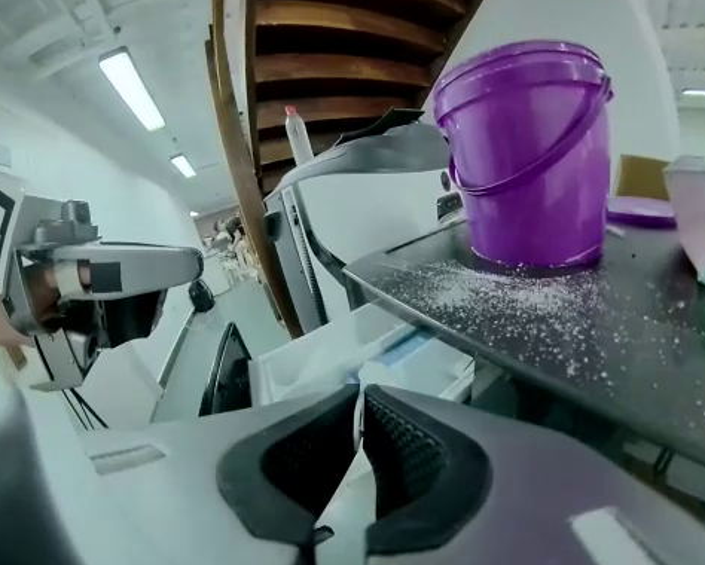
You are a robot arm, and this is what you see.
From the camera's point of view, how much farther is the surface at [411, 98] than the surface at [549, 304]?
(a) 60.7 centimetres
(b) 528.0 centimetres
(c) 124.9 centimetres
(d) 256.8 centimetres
c
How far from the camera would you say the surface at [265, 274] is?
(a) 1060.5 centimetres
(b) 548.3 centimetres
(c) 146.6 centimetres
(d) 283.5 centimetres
c
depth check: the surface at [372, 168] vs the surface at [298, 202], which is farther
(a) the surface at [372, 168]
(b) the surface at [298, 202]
b
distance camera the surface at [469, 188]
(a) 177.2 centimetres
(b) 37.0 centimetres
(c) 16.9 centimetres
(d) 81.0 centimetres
c
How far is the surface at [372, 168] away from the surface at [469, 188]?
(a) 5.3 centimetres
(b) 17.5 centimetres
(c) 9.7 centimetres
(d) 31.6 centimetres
d
